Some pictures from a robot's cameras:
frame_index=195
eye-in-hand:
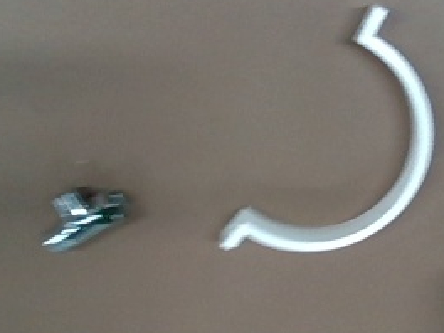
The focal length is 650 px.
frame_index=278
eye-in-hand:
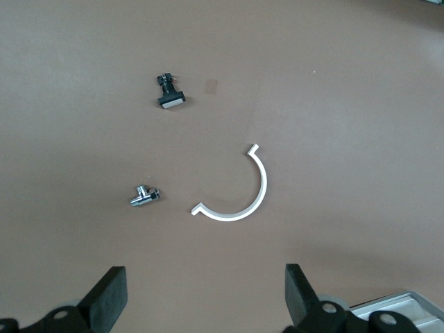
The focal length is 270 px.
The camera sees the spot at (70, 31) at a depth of 516mm.
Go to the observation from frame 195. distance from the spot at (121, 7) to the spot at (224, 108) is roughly 97mm
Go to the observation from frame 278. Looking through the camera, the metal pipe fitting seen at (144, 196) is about 547mm away.
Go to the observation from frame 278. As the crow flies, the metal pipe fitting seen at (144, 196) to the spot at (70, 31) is 351mm.
